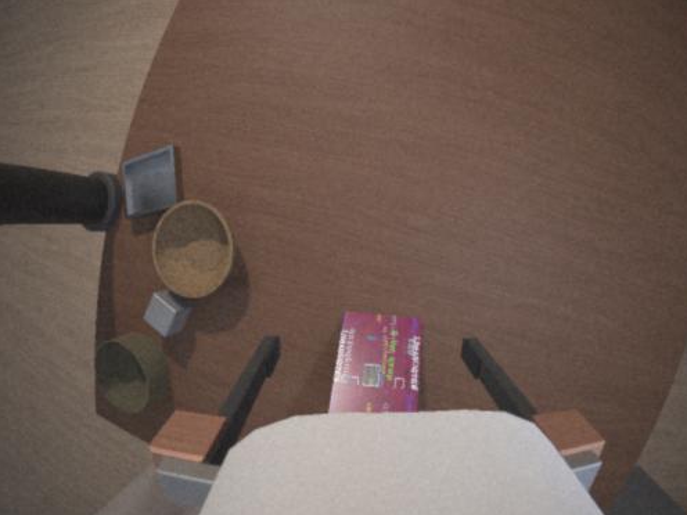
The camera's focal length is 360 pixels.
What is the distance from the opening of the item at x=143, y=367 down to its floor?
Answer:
2.0 in.
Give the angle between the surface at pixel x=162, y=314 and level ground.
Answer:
0 deg.
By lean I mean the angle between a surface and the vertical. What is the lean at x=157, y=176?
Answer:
90 deg.
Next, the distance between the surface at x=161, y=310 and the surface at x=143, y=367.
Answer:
3.2 in.
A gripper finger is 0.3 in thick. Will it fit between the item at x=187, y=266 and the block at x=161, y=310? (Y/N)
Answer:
Y.
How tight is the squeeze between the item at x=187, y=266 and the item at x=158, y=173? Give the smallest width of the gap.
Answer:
0.4 in.
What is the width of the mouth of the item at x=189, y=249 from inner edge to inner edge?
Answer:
4.1 in.
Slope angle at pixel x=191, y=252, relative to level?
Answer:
1 deg.
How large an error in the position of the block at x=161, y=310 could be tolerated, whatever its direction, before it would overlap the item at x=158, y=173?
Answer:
4.1 in.
